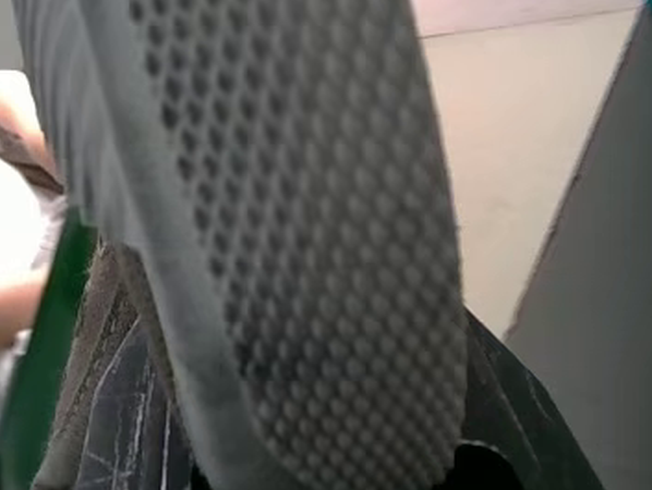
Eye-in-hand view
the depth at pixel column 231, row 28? 5.9 cm.
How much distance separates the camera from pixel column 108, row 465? Its depth is about 7.0 cm.
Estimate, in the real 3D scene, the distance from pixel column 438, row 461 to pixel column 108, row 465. Straight line: 3.2 cm.
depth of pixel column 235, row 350 About 6.6 cm.
